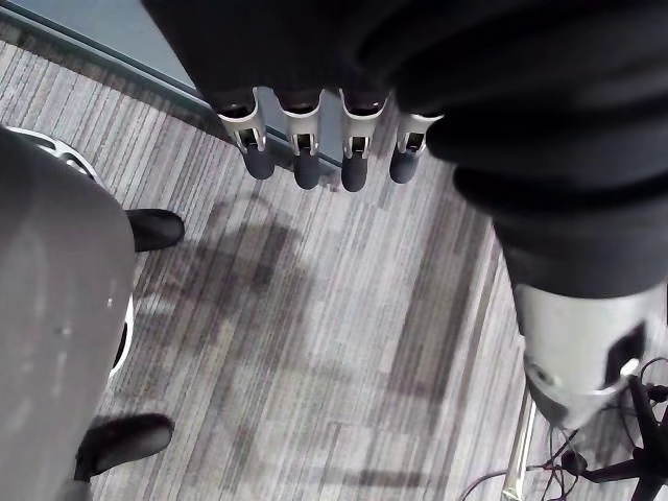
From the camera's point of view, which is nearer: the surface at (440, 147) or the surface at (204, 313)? the surface at (440, 147)
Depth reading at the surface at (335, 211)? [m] ~0.639 m
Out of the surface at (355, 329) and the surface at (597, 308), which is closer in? the surface at (597, 308)
